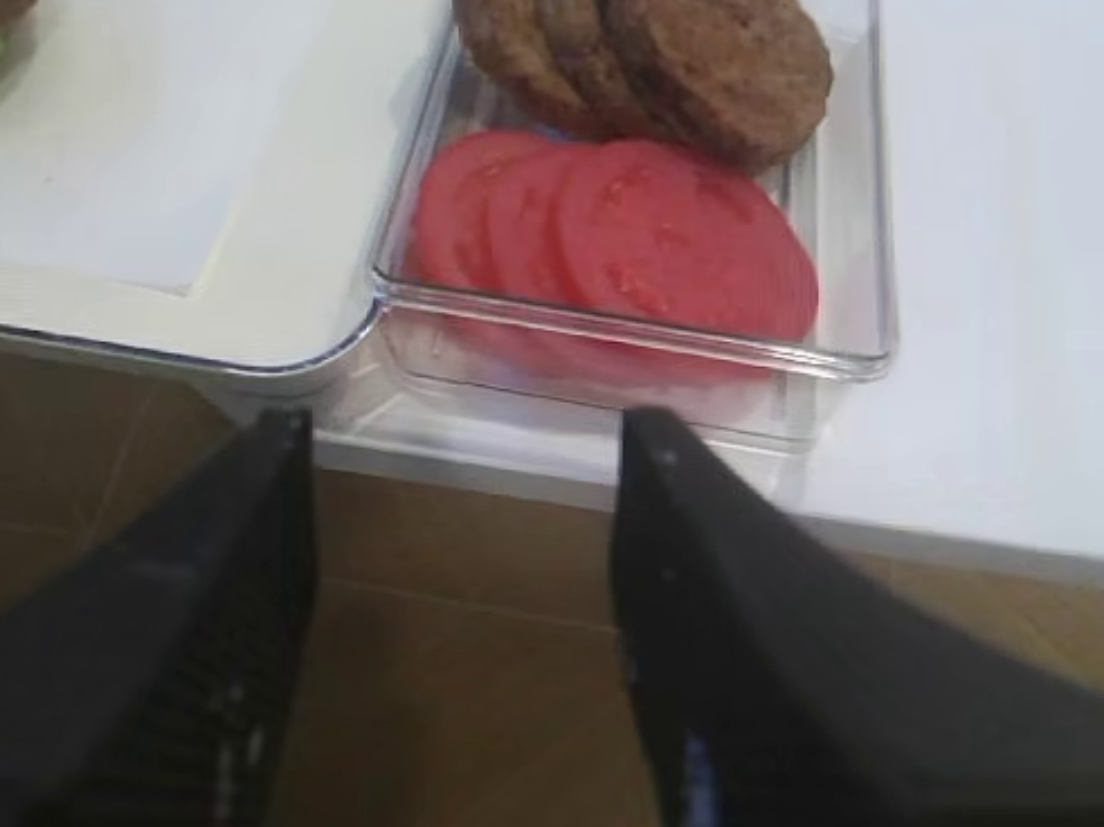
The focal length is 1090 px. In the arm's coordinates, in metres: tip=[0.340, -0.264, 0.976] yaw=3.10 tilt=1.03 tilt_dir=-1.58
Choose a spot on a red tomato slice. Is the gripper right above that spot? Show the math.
Red tomato slice: at (673, 239)
Where the gripper would land: (503, 797)
Gap right in the image ~ 0.053 m
Gap up in the image ~ 0.143 m
Image right, in the arm's axes = (cos(yaw), sin(yaw)) = (cos(3.10), sin(3.10)) = (-0.999, 0.042)
Image up, in the arm's axes = (-sin(yaw), cos(yaw)) = (-0.042, -0.999)
Move = gap right * image right + gap up * image up = 0.053 * (-0.999, 0.042) + 0.143 * (-0.042, -0.999) = (-0.059, -0.141) m
Target = tip + move = (0.340, -0.264) + (-0.059, -0.141) = (0.281, -0.405) m
Distance to move = sqrt((-0.059)**2 + (-0.141)**2) = 0.153 m
Lined up (within 0.02 m)? 0.153 >= 0.02, so no
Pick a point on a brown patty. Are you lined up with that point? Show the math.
Brown patty: at (713, 37)
Where the gripper would land: (503, 797)
Gap right in the image ~ 0.070 m
Gap up in the image ~ 0.210 m
Image right, in the arm's axes = (cos(yaw), sin(yaw)) = (cos(3.10), sin(3.10)) = (-0.999, 0.042)
Image up, in the arm's axes = (-sin(yaw), cos(yaw)) = (-0.042, -0.999)
Move = gap right * image right + gap up * image up = 0.070 * (-0.999, 0.042) + 0.210 * (-0.042, -0.999) = (-0.079, -0.207) m
Target = tip + move = (0.340, -0.264) + (-0.079, -0.207) = (0.261, -0.471) m
Distance to move = sqrt((-0.079)**2 + (-0.207)**2) = 0.222 m
Lined up (within 0.02 m)? 0.222 >= 0.02, so no
